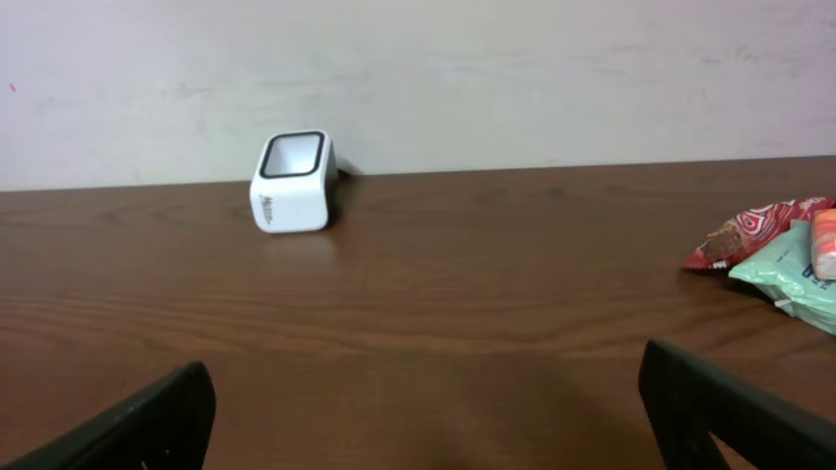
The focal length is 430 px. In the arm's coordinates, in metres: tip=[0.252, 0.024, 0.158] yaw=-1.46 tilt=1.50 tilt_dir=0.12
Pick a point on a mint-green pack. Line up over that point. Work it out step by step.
Mint-green pack: at (776, 268)
Going straight down, the gripper lands: below the picture
Error right in the picture ~ 0.261 m
Error up in the picture ~ 0.200 m
Picture right, in the arm's axes = (cos(yaw), sin(yaw)) = (cos(-1.46), sin(-1.46)) = (0.111, -0.994)
Picture up, in the arm's axes = (-sin(yaw), cos(yaw)) = (0.994, 0.111)
Move = error right * picture right + error up * picture up = 0.261 * (0.111, -0.994) + 0.200 * (0.994, 0.111) = (0.228, -0.237) m
New position = tip + move = (0.252, 0.024) + (0.228, -0.237) = (0.480, -0.213) m
Length of the move = sqrt(0.228**2 + (-0.237)**2) = 0.329 m
Lined up to begin with (within 0.02 m)? 0.329 >= 0.02, so no
